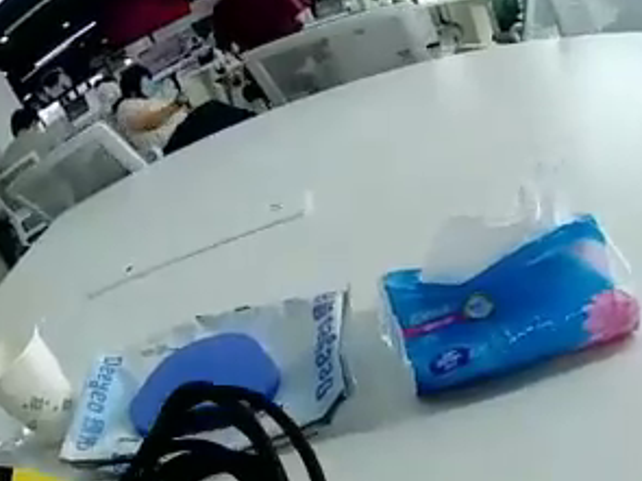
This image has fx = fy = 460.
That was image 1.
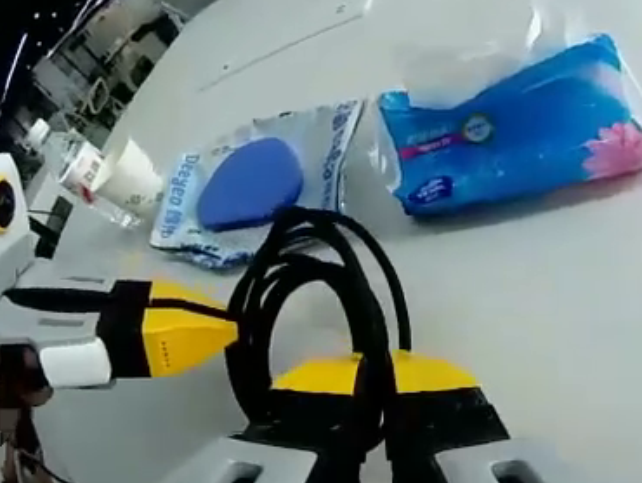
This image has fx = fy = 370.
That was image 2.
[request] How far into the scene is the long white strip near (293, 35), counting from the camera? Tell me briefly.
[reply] Around 41.9cm.
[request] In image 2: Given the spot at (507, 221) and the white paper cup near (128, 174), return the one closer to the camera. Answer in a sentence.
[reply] The nearer one is the spot at (507, 221).
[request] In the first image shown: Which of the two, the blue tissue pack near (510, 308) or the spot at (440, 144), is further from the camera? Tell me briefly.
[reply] the spot at (440, 144)
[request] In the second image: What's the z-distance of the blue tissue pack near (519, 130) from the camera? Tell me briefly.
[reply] Roughly 15.4cm.
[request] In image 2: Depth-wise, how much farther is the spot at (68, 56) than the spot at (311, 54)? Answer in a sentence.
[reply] The spot at (68, 56) sits 353.7cm further back.
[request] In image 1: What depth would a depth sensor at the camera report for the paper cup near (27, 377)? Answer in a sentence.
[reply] The depth is 28.2cm.
